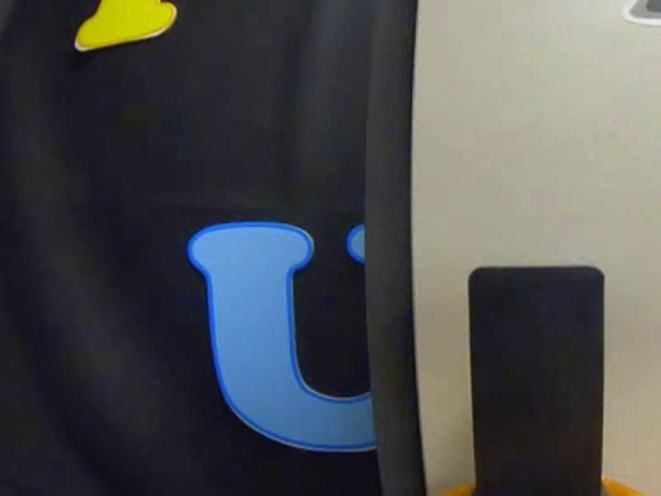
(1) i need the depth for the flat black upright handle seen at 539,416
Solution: 0.109 m from the camera.
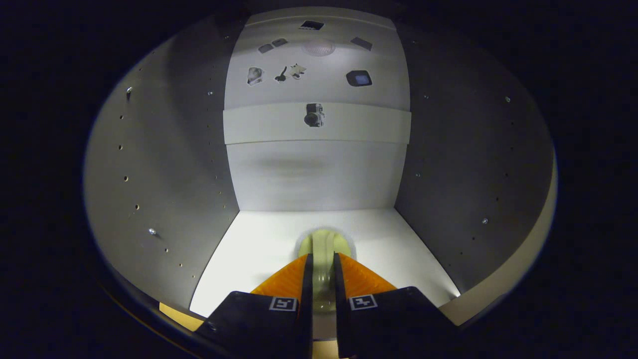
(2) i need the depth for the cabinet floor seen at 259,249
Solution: 0.223 m from the camera.
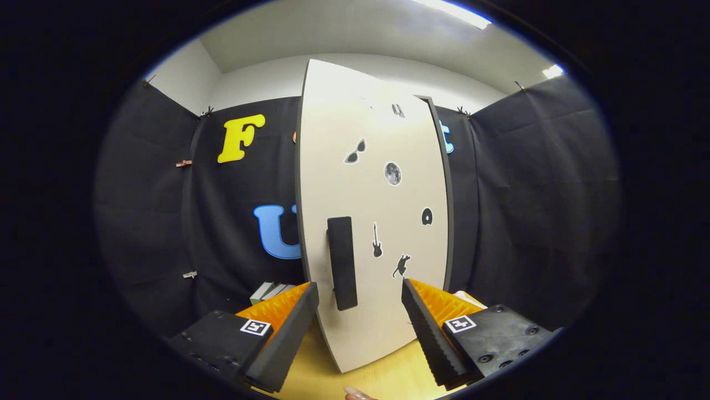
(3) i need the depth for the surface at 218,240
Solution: 0.697 m from the camera.
